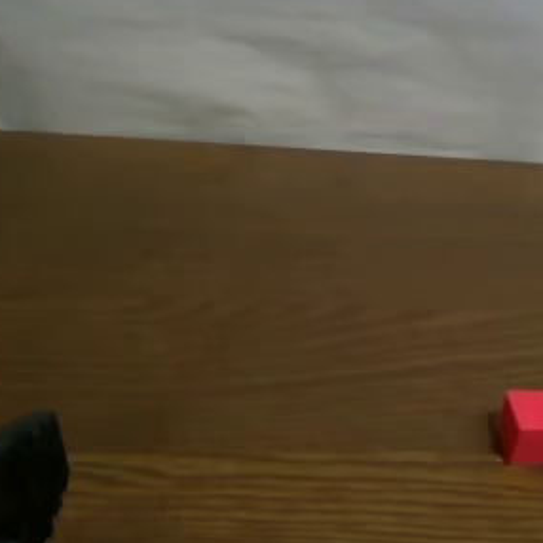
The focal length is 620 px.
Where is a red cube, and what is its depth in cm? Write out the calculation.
Location: (532, 424)
Endpoints: (534, 392), (534, 464)
Size in the image = 464 − 392 = 72 px
True size ≈ 3.6 cm
Depth = focal length × true size / size in the image = 620 × 3.6 / 72 = 31.0 cm
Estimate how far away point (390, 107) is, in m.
0.626
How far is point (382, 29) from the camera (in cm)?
58.5
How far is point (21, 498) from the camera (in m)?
0.089
